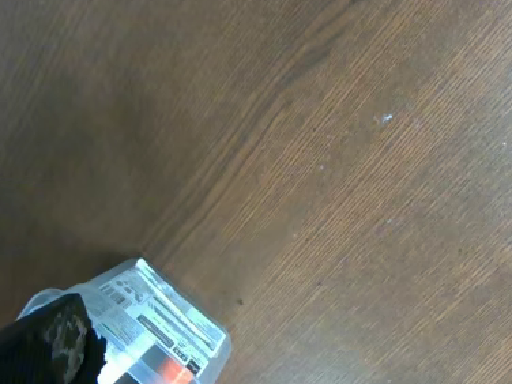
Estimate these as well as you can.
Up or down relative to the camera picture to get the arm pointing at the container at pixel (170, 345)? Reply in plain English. I'd say down.
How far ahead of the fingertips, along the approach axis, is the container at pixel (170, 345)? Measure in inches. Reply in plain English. Estimated 5.7 inches.
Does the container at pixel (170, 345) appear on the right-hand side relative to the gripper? No.
